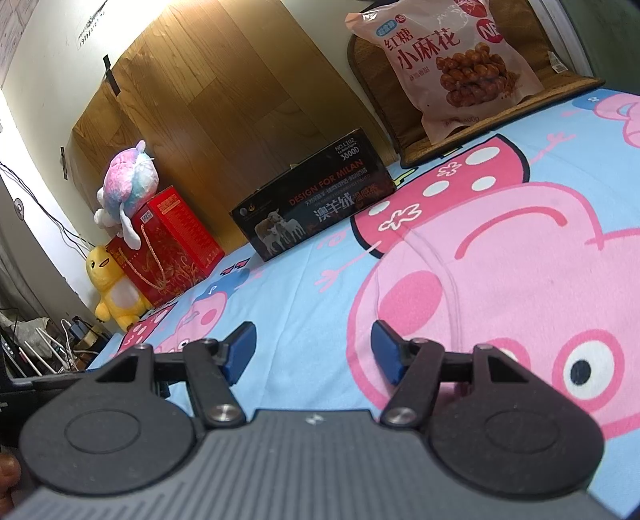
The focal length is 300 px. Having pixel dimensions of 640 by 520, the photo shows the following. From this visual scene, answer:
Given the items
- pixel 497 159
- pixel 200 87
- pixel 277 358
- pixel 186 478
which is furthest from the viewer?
pixel 200 87

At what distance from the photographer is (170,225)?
1.747ft

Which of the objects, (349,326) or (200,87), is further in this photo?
(200,87)

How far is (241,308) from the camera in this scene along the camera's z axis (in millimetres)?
313

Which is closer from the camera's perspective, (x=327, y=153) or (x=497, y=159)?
(x=497, y=159)

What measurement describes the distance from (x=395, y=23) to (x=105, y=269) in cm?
74.1

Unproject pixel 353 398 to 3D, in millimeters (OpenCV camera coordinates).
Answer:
(20, 70, 136)

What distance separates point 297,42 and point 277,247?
332 mm

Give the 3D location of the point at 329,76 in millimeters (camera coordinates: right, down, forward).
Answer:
(25, -293, 418)

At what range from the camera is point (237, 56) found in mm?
416

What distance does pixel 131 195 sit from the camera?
491mm

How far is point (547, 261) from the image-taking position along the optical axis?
0.388 feet

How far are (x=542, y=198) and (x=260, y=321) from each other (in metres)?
0.25

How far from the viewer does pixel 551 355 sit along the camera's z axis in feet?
0.28

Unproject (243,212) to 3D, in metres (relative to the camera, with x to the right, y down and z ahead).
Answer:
(-0.090, -0.058, 0.373)

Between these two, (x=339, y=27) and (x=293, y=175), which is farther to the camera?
(x=339, y=27)

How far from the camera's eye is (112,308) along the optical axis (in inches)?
23.27

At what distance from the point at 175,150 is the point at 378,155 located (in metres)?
0.44

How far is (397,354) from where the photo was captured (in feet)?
0.32

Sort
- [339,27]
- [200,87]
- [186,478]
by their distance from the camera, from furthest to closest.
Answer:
[200,87], [339,27], [186,478]

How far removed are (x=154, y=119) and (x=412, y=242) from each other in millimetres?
579

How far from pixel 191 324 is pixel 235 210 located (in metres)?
0.16

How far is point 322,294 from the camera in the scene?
0.23 meters
